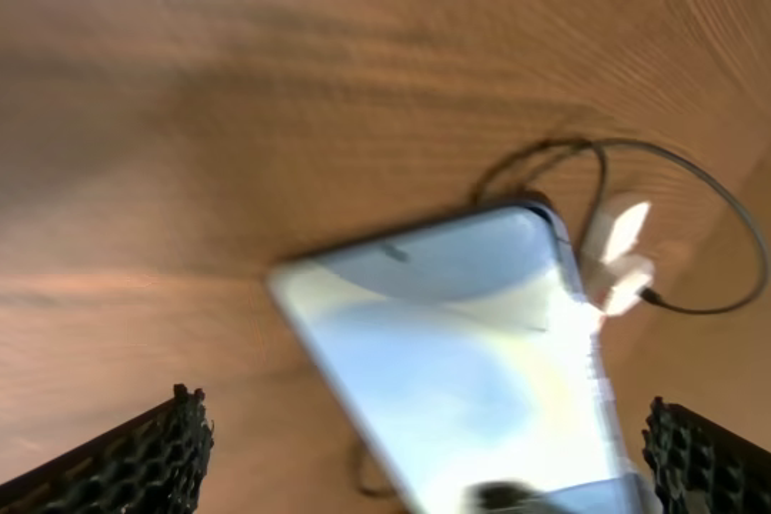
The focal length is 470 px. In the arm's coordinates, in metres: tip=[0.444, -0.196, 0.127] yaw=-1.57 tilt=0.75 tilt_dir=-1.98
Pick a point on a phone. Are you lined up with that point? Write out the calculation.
Phone: pixel (446, 320)
Going straight down, the gripper lands at: (320, 302)
Offset right in the image: about 0.021 m
Offset up in the image: about -0.001 m
Image right, in the arm's axes = (cos(yaw), sin(yaw)) = (cos(-1.57), sin(-1.57)) = (0.001, -1.000)
Image up, in the arm's axes = (-sin(yaw), cos(yaw)) = (1.000, 0.001)
Move = offset right * image right + offset up * image up = 0.021 * (0.001, -1.000) + (-0.001) * (1.000, 0.001) = (-0.001, -0.021) m
New position = tip + move = (0.444, -0.196) + (-0.001, -0.021) = (0.443, -0.217) m
Distance to move = sqrt((-0.001)^2 + (-0.021)^2) = 0.021 m
Lined up (within 0.02 m)? 0.021 >= 0.02, so no
